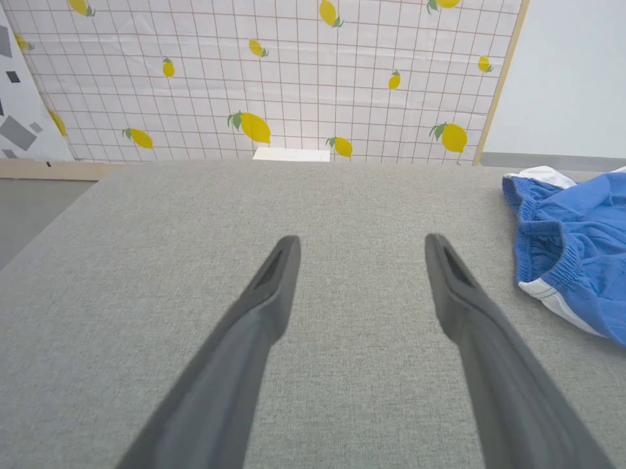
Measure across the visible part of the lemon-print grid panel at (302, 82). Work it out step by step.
True span: about 125.8 cm
Opposite edges: (35, 82), (497, 82)
Span in the image = 497 - 35 = 462 px
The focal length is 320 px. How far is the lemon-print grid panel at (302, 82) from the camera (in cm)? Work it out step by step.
Depth = focal length * true span / span in the image = 320 * 125.8 / 462 = 87.1 cm
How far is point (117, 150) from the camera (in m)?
0.959
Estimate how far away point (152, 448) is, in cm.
4.8
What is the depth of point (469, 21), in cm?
77.9
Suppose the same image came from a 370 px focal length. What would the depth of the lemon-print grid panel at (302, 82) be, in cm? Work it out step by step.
Depth = focal length * true span / span in the image = 370 * 125.8 / 462 = 100.7 cm
